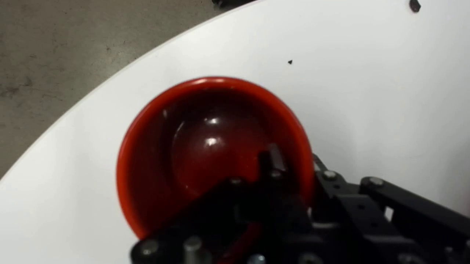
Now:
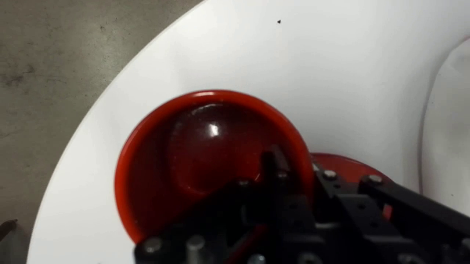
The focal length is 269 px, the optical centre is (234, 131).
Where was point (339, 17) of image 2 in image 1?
[368, 64]
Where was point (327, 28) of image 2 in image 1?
[352, 75]
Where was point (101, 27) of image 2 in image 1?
[107, 48]
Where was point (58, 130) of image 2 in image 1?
hidden
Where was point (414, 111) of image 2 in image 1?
[461, 196]
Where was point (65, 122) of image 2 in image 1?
hidden
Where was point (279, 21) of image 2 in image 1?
[290, 61]
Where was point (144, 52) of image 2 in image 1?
[113, 81]
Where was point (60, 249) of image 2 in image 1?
out of view
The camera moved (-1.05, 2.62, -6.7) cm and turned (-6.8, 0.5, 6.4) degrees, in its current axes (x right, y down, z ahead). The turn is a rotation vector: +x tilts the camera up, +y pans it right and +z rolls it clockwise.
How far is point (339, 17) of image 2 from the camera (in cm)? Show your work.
Match in image 1: (368, 64)
Lens distortion: small
With the camera's turn undone = (368, 64) rotated by (6.8, -0.5, -6.4) degrees = (360, 14)
Shift in x = 360 - 339 = 21 px
Pixels from centre = 360 - 234 = 126 px
Depth = (focal length * move right - pixels from centre * move ahead) / shift = (269 * (-1.05) - 126 * (-6.7)) / 21 = (-282.45 - (-844.2)) / 21 = 561.75 / 21 = 26.8 cm
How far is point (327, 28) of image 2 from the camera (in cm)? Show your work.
Match in image 1: (352, 75)
Lens distortion: small
With the camera's turn undone = (352, 75) rotated by (6.8, -0.5, -6.4) degrees = (344, 28)
Shift in x = 344 - 327 = 17 px
Pixels from centre = 344 - 234 = 110 px
Depth = (focal length * move right - pixels from centre * move ahead) / shift = (269 * (-1.05) - 110 * (-6.7)) / 17 = (-282.45 - (-737)) / 17 = 454.55 / 17 = 26.7 cm
